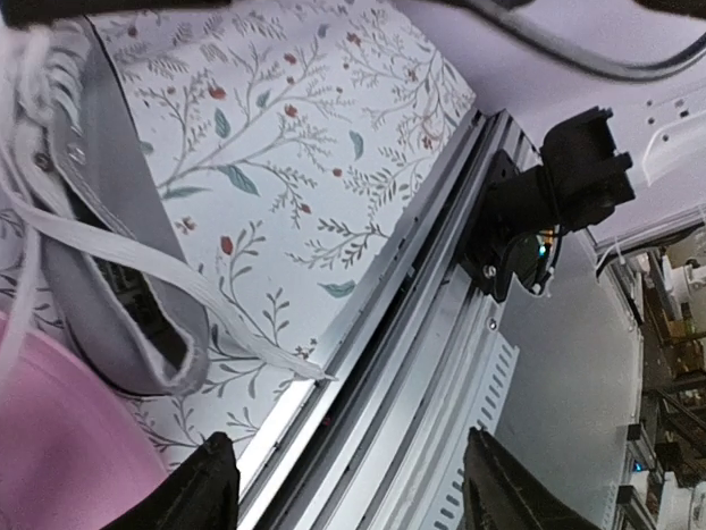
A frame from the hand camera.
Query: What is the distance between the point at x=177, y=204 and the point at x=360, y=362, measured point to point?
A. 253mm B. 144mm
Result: B
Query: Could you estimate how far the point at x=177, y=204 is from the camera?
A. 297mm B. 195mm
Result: B
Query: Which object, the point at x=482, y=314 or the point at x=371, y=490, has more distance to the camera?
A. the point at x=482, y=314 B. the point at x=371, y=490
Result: A
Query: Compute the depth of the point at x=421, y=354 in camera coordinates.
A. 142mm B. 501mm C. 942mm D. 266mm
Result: D
